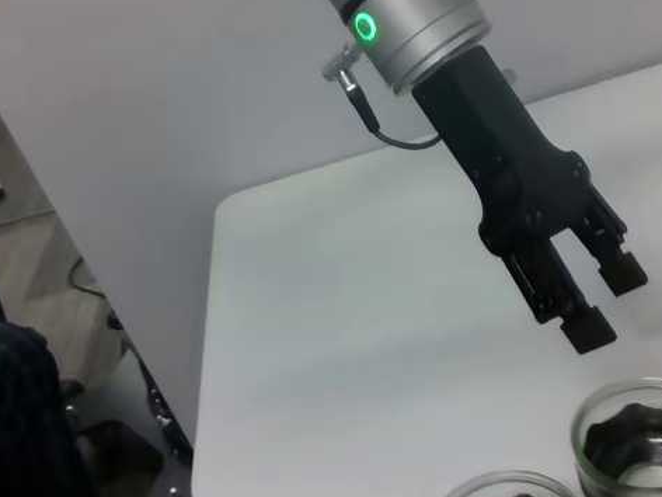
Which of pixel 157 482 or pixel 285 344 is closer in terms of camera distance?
pixel 285 344

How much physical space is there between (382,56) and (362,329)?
27.3cm

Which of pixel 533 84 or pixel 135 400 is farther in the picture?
pixel 135 400

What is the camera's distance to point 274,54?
0.777 metres

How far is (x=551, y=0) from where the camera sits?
0.765 m

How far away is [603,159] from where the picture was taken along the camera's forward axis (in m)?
0.702

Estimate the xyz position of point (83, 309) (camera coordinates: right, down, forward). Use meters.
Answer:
(-0.705, 0.174, 2.457)

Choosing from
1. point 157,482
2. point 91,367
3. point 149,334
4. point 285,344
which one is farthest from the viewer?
point 91,367

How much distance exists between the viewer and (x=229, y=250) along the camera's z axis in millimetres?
767

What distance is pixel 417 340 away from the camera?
0.588 m

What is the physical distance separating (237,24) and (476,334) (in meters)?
0.365

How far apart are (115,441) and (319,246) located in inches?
49.86

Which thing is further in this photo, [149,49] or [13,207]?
[13,207]

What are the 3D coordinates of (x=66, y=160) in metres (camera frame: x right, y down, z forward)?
(-0.257, -0.085, 0.839)

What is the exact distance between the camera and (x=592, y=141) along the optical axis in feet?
2.392

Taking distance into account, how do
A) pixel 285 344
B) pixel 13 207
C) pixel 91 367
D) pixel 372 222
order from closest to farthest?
pixel 285 344 < pixel 372 222 < pixel 91 367 < pixel 13 207

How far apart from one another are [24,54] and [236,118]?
19.4 cm

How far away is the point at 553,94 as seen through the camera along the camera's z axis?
0.821 m

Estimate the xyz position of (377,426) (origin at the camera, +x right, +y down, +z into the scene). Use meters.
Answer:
(0.030, 0.112, 0.534)

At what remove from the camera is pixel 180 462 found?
1.650 metres

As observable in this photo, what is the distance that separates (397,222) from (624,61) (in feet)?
0.938

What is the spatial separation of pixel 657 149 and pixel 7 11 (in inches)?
22.10

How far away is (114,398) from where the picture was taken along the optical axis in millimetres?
1807
